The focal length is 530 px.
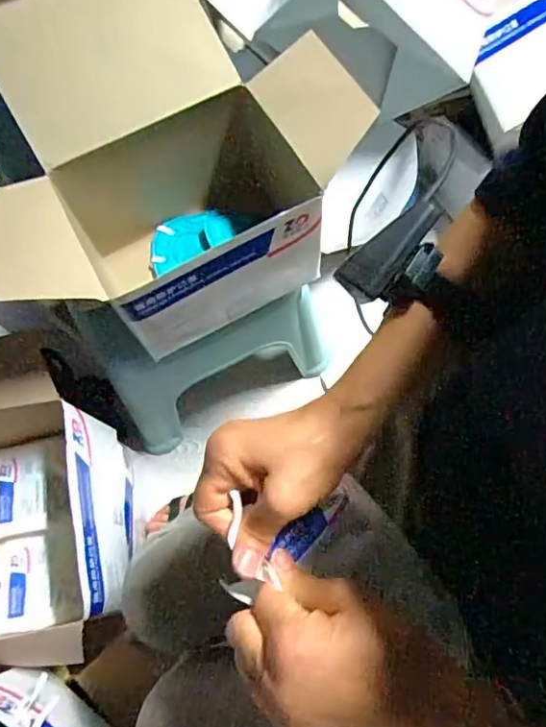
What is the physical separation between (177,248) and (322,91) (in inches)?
10.83

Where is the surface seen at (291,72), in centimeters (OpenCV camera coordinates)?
(2.3, -33.9, 63.4)

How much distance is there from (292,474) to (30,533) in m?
0.582

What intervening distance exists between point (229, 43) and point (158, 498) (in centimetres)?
79.1

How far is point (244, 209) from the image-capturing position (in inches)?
30.13

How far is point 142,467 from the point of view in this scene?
0.965m

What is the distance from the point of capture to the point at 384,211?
0.985 meters

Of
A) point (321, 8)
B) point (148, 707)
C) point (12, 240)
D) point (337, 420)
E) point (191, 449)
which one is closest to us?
point (337, 420)

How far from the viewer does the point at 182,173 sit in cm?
69.9

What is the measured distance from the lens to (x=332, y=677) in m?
0.255

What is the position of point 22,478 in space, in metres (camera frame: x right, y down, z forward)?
(-0.356, 0.165, 0.768)

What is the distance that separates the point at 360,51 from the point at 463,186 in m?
0.292

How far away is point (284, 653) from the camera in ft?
0.855

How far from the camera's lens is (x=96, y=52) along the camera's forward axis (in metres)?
0.629

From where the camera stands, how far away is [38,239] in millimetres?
567

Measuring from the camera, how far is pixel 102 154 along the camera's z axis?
63.9cm

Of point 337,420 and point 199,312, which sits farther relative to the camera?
point 199,312

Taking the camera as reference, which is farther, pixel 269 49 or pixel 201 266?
pixel 269 49

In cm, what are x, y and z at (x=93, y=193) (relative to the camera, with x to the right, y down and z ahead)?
(-22.3, -21.2, 68.3)

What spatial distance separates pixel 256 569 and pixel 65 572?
0.539 meters

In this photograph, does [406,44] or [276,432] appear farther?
[406,44]

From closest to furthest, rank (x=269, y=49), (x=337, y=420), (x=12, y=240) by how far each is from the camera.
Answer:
(x=337, y=420), (x=12, y=240), (x=269, y=49)

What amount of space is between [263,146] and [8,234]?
0.317m
